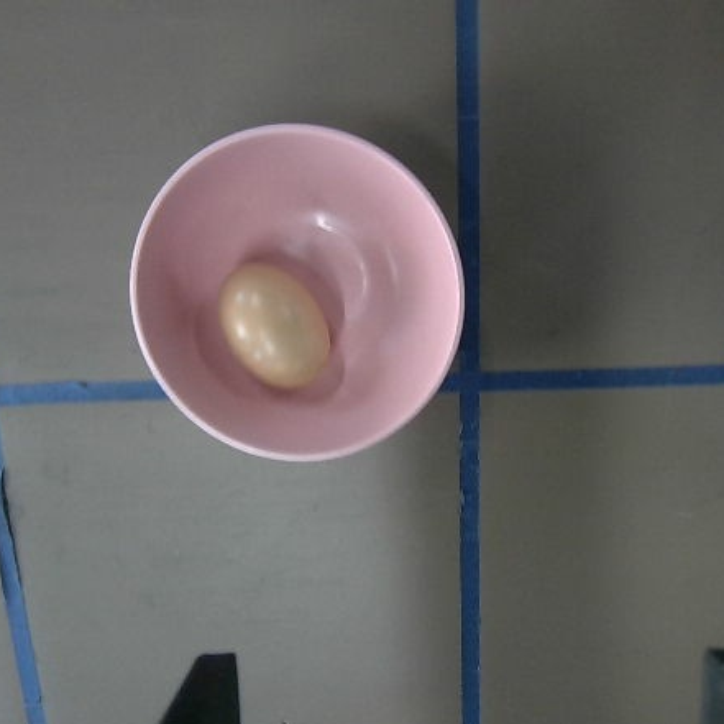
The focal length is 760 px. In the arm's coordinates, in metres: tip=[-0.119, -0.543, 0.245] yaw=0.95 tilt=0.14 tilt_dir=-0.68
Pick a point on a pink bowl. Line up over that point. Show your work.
Pink bowl: at (309, 197)
Going straight down, the gripper lands at: (435, 405)
Error right in the picture ≈ -0.054 m
Error up in the picture ≈ 0.100 m
Picture right, in the arm's axes = (cos(yaw), sin(yaw)) = (cos(0.95), sin(0.95)) = (0.582, 0.813)
Picture up, in the arm's axes = (-sin(yaw), cos(yaw)) = (-0.813, 0.582)
Move = error right × picture right + error up × picture up = -0.054 × (0.582, 0.813) + 0.100 × (-0.813, 0.582) = (-0.113, 0.014) m
New position = tip + move = (-0.119, -0.543) + (-0.113, 0.014) = (-0.232, -0.529) m
Distance to move = √((-0.113)² + 0.014²) = 0.114 m
Lined up already (within 0.02 m)? 0.114 ≥ 0.02, so no
